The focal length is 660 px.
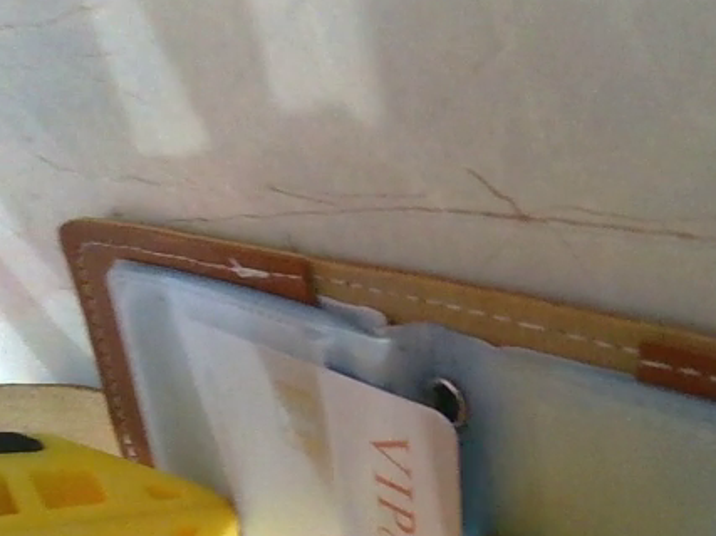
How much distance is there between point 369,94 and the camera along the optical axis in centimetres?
7.8

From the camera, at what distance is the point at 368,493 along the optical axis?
8.8 cm

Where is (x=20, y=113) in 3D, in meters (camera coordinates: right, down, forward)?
(-0.061, -0.028, 0.126)

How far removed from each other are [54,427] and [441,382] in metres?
0.11

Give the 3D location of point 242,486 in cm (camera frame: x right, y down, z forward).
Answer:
(-1.9, 3.7, 10.9)

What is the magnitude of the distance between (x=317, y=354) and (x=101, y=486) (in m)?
0.05

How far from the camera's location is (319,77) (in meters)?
0.08

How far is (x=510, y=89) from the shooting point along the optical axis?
0.07 m

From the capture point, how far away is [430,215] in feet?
0.26

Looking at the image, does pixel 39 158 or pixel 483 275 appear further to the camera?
pixel 39 158

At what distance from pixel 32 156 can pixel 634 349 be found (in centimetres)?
11.3

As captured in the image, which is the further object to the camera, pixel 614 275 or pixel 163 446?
pixel 163 446

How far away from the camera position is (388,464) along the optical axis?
0.273 feet

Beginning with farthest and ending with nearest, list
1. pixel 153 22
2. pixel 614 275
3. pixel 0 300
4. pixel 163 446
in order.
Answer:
pixel 0 300
pixel 163 446
pixel 153 22
pixel 614 275

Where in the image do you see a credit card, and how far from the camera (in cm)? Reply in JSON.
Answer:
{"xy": [399, 488], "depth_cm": 8.3}

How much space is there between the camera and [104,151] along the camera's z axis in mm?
114

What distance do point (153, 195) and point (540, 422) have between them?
72mm

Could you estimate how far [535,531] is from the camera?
0.256 ft
